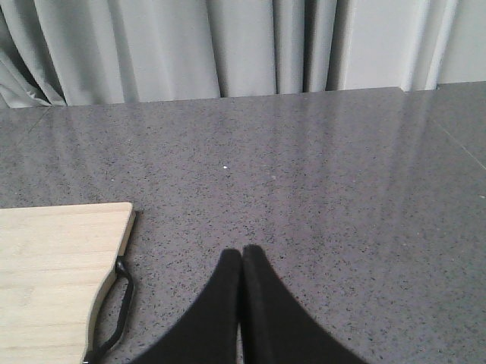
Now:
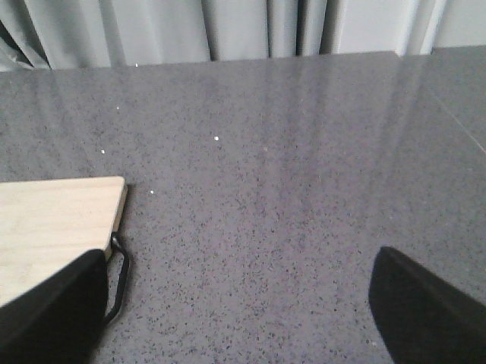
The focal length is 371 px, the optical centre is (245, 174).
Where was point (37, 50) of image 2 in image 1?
[55, 87]
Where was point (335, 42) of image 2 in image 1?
[341, 79]
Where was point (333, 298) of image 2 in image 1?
[347, 326]
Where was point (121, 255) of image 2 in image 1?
[126, 281]
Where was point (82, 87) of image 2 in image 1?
[95, 121]
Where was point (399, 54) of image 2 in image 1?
[405, 90]
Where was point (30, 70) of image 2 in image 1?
[47, 107]
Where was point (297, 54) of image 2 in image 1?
[304, 91]
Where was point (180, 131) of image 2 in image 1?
[189, 161]
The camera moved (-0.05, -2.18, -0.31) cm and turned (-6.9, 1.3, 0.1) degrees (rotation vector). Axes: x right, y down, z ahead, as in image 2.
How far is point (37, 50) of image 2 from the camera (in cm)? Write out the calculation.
In image 1: (55, 87)
Lens distortion: small
Corrected for the turn = (55, 87) rotated by (6.9, -1.3, -0.1) degrees = (37, 37)
Disparity in y = 37 − 50 = -13 px
Pixels from centre = 37 − 174 = -137 px
Depth = (focal length × move down − pixels from centre × move ahead) ÷ disparity = (371 × (-2.18) − (-137) × (-0.31)) ÷ (-13) = (-808.78 − 42.47) ÷ (-13) = -851.25 ÷ (-13) = 65.5 cm
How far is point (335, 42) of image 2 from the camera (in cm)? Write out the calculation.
In image 1: (341, 79)
Lens distortion: small
Corrected for the turn = (341, 79) rotated by (6.9, -1.3, -0.1) degrees = (335, 30)
Disparity in y = 30 − 42 = -12 px
Pixels from centre = 30 − 174 = -144 px
Depth = (focal length × move down − pixels from centre × move ahead) ÷ disparity = (371 × (-2.18) − (-144) × (-0.31)) ÷ (-12) = (-808.78 − 44.64) ÷ (-12) = -853.42 ÷ (-12) = 71.1 cm
